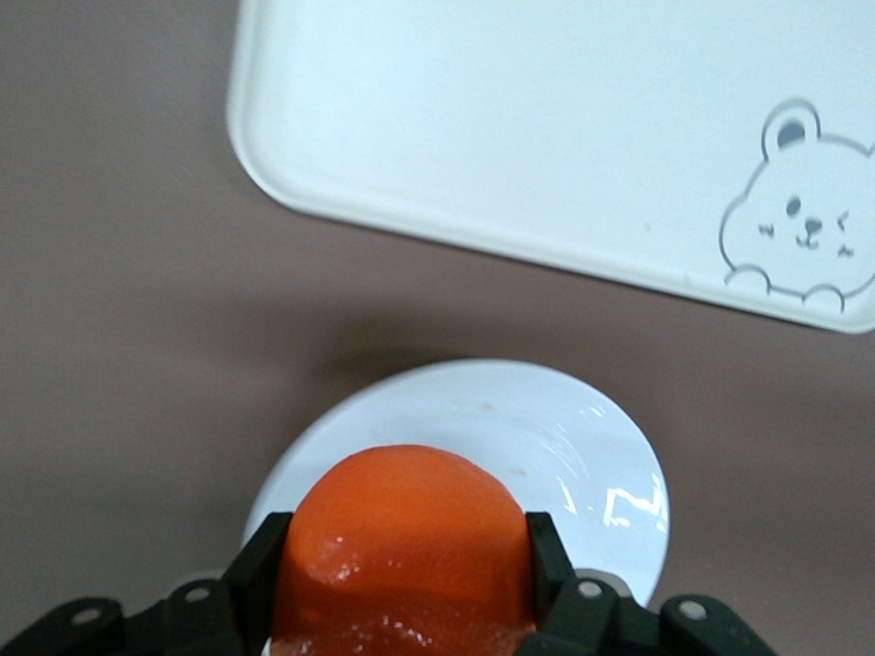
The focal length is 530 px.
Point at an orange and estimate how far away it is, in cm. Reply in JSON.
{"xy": [408, 559], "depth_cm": 12.2}
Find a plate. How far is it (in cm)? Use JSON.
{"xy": [569, 454], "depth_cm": 29.7}
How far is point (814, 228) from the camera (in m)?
0.300
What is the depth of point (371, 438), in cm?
26.1
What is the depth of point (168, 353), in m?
0.249
